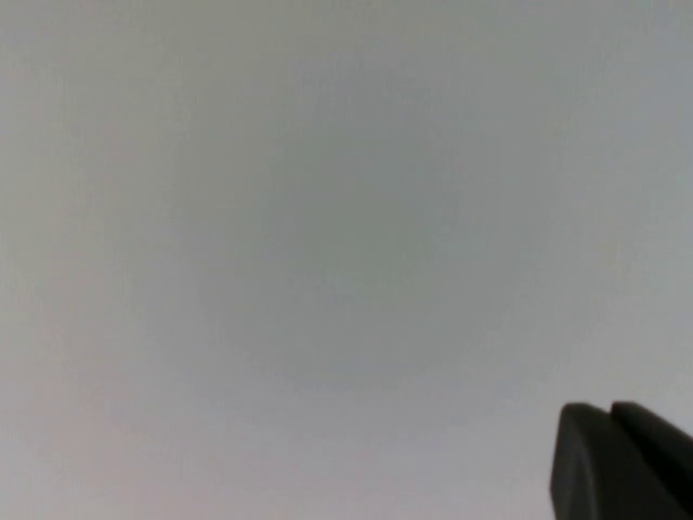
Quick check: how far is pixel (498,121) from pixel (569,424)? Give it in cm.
~37.8 cm
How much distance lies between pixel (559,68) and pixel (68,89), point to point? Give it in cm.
~33.8 cm
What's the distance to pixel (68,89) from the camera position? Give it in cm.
~45.4 cm
